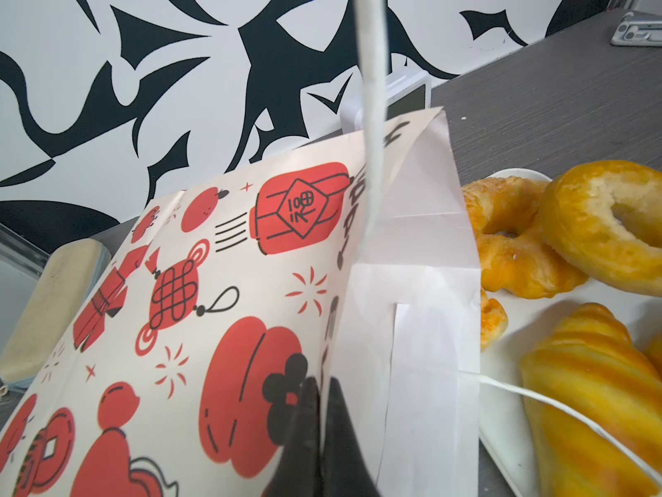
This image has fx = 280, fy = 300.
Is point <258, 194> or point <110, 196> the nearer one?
Point <258, 194> sits closer.

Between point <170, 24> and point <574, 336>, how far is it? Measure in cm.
It comes to 53.0 cm.

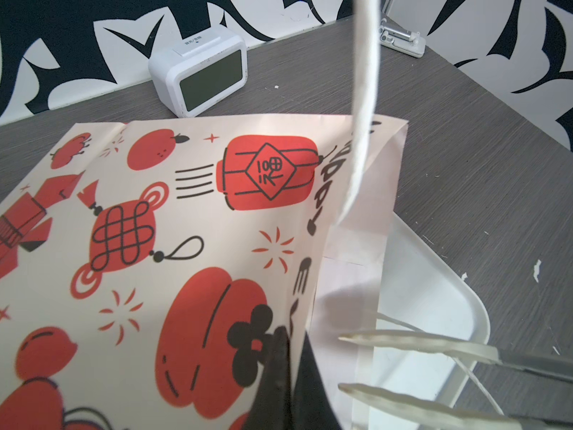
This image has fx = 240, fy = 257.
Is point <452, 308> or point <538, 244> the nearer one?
Point <452, 308> sits closer.

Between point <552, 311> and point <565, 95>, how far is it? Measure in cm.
It comes to 42.0 cm.

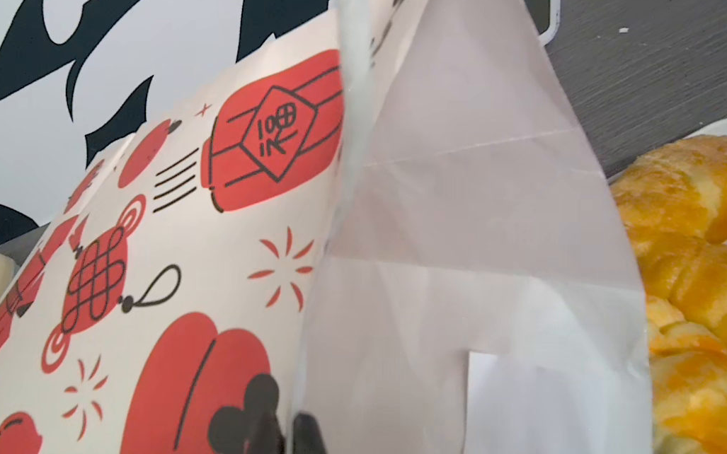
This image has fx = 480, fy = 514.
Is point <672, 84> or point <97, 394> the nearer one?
Point <97, 394> sits closer.

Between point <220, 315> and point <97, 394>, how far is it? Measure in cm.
It comes to 5.1 cm.

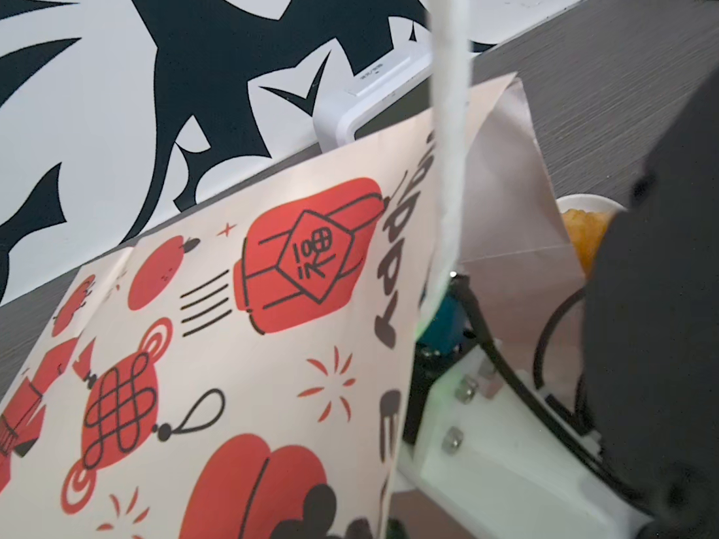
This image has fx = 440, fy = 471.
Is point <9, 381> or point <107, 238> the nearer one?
Point <9, 381> sits closer.

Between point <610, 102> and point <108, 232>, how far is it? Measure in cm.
It comes to 53.4 cm.

